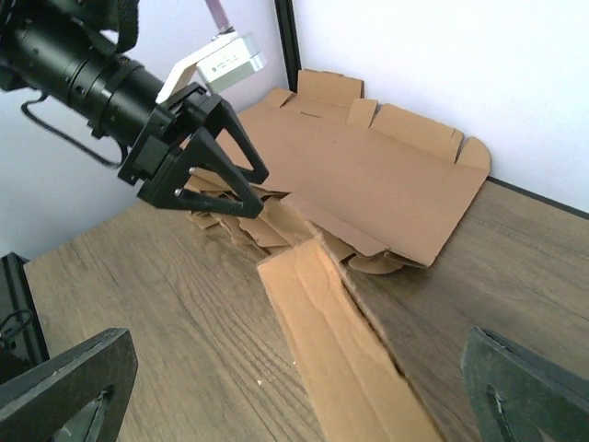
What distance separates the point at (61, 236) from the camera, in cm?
73.3 cm.
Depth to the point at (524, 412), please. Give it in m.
0.077 m.
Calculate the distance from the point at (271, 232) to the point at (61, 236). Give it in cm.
47.7 cm.
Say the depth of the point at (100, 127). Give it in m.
0.261 m.
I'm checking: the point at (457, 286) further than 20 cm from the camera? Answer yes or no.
Yes.
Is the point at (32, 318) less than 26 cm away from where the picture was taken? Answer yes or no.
No.
